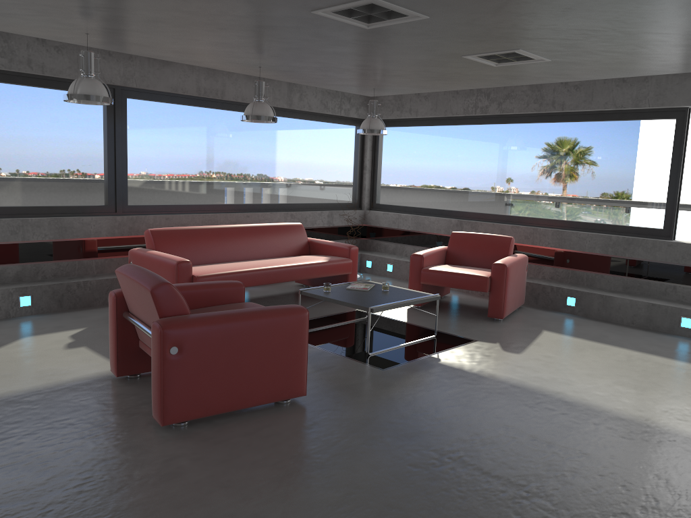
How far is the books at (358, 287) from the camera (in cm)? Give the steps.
Edges: (347, 286), (373, 286)
Physical size ≈ 26.5 cm
Size in pixels = 373 - 347 = 26 px
Focal length ≈ 600 px
Distance from the camera = focal length × physical size / size in pixels = 600 × 26.5 / 26 = 611.5 cm
